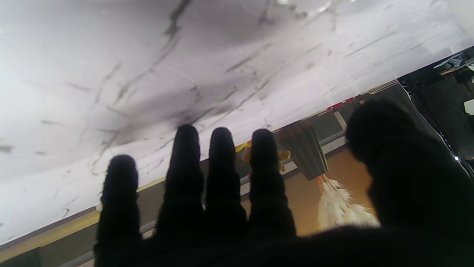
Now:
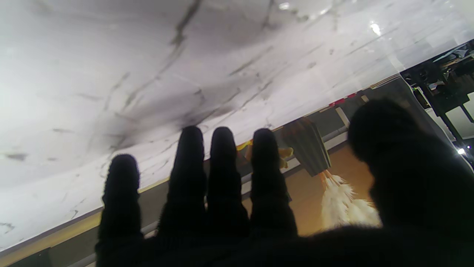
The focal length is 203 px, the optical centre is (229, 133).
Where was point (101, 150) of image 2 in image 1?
[93, 145]
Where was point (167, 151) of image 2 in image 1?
[162, 150]
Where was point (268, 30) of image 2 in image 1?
[265, 25]
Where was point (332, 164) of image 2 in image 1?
[329, 168]
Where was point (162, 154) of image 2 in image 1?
[157, 152]
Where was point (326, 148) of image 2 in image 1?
[324, 152]
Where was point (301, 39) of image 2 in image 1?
[300, 37]
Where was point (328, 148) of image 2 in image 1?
[326, 152]
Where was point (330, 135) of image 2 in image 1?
[328, 139]
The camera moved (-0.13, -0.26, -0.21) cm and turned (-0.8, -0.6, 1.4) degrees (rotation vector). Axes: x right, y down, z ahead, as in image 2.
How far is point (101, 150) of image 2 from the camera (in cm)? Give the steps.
Same point in image 1: (93, 145)
Lens distortion: small
With the camera's turn undone = (93, 145) rotated by (0.8, 0.6, -1.4) degrees = (96, 145)
Parallax in x = 96 - 101 = -5 px, too small to triangulate
Estimated depth ~ 11.6 cm
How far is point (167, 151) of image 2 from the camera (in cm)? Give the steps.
Same point in image 1: (162, 150)
Lens distortion: small
With the camera's turn undone = (162, 150) rotated by (0.8, 0.6, -1.4) degrees = (165, 149)
Parallax in x = 165 - 167 = -2 px, too small to triangulate
Estimated depth ~ 18.3 cm
